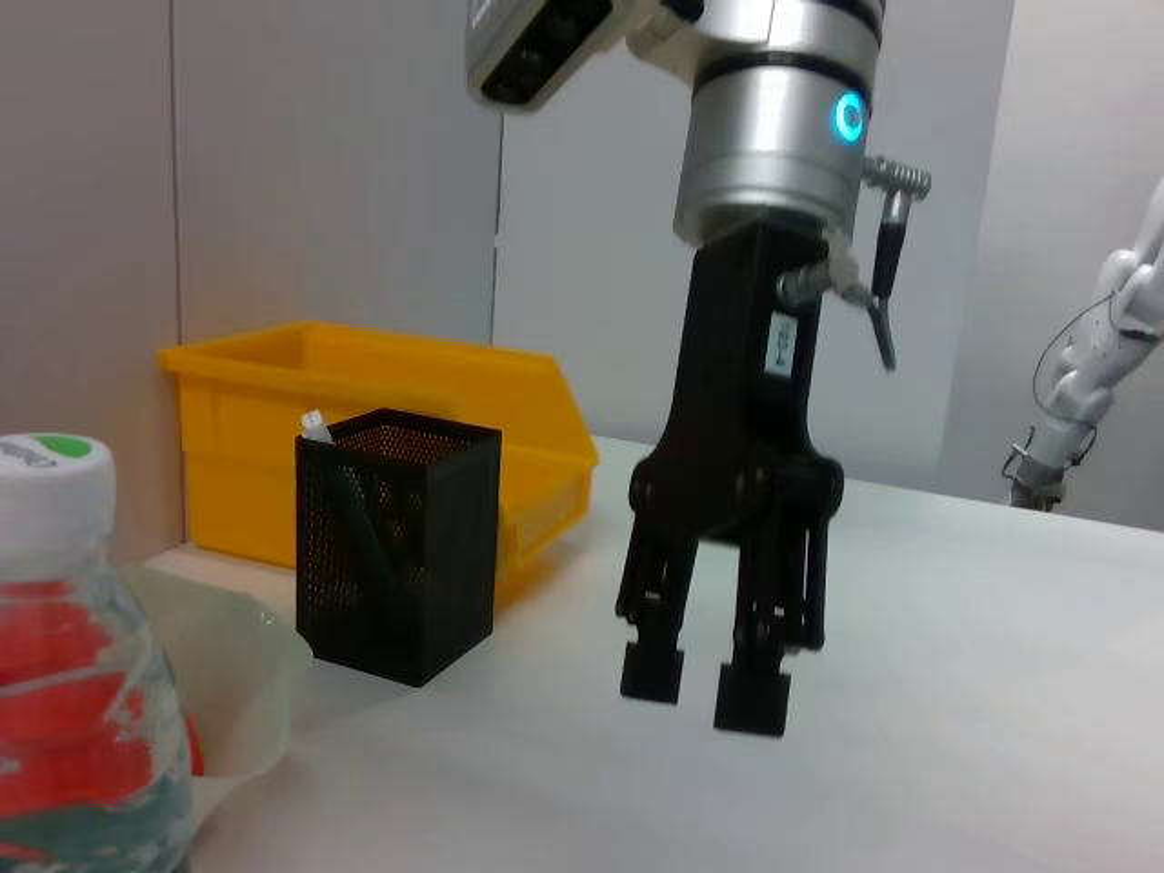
> Which is more close to camera, the trash can or the pen holder?
pen holder
